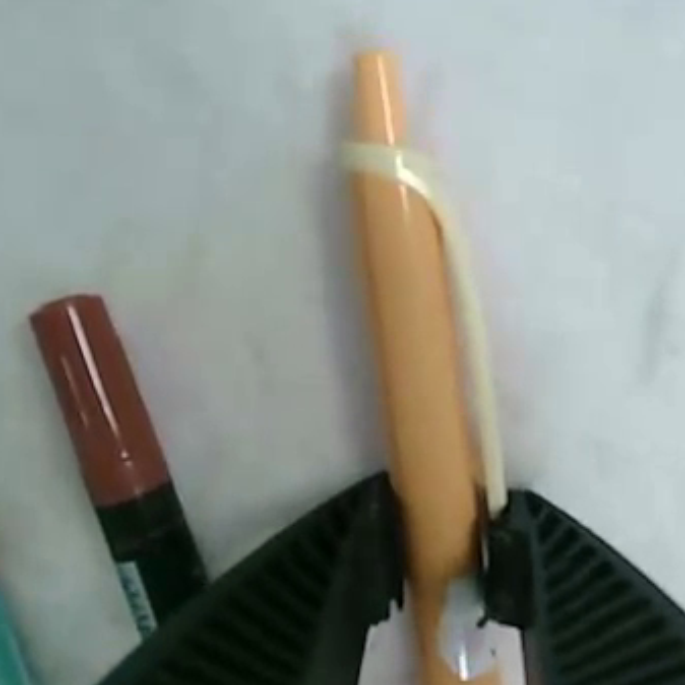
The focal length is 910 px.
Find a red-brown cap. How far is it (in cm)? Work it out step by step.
Pixel: (118, 450)
Opposite edges: (65, 297), (133, 497)
Apparent span = √((133 − 65)² + (497 − 297)²) = 211 px
Real span ≈ 2.6 cm
Distance = focal length × real span / apparent span = 910 × 2.6 / 211 = 11.2 cm
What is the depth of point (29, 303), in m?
0.120
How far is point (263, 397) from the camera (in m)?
0.123
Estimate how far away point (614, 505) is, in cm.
12.7
